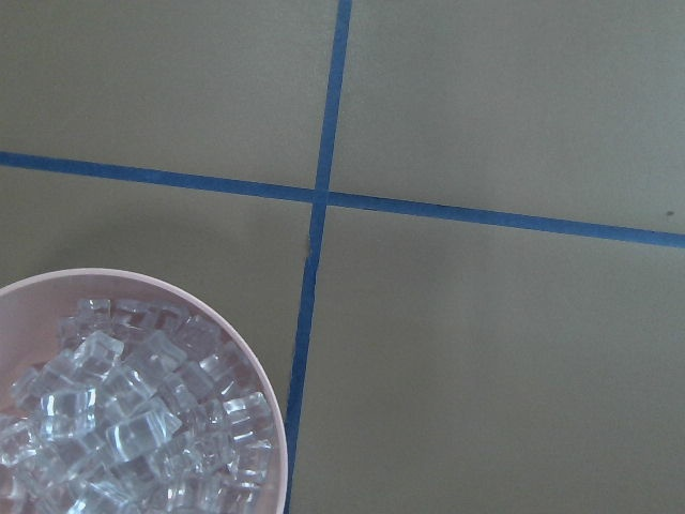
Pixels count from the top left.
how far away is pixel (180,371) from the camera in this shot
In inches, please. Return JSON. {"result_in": 11.4}
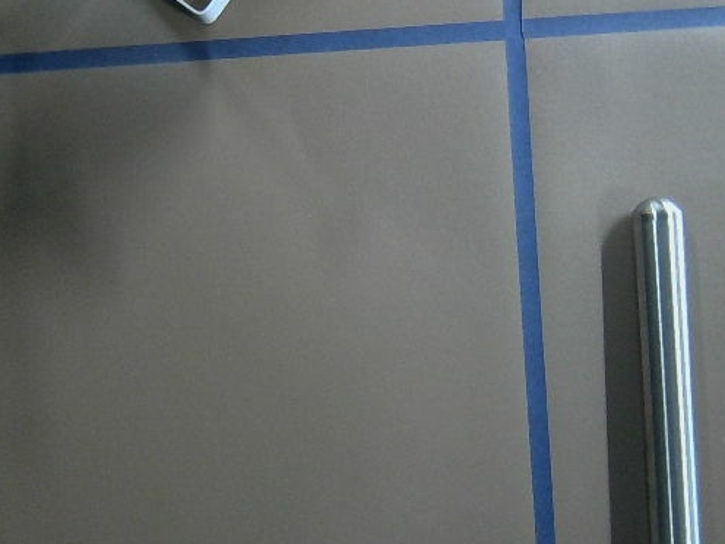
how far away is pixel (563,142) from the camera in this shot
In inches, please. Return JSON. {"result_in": 13.3}
